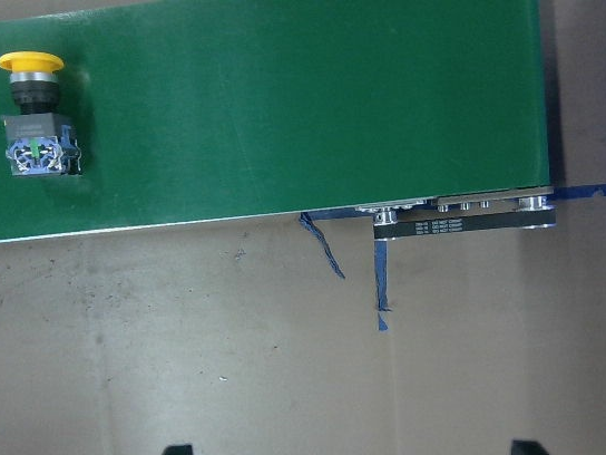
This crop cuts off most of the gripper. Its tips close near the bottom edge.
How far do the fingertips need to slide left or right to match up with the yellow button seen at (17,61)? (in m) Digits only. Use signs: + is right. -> -0.208
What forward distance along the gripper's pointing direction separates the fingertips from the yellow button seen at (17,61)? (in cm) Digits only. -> 20.3
